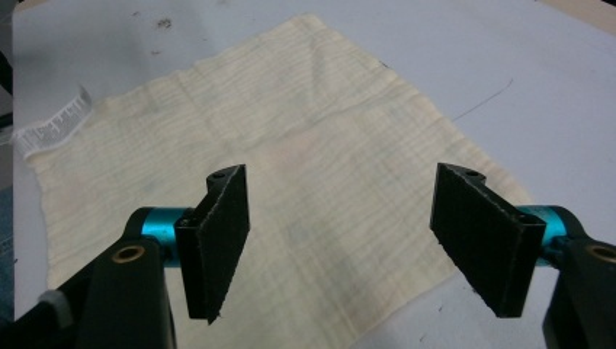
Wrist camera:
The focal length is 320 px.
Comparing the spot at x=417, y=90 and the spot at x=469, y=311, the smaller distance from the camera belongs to the spot at x=469, y=311.
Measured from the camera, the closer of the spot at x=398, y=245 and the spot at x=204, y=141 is the spot at x=398, y=245.
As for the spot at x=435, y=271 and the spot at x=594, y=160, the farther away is the spot at x=594, y=160.
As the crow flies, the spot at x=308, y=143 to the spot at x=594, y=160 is 0.195 metres.
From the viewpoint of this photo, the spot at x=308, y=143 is 0.243 metres away.
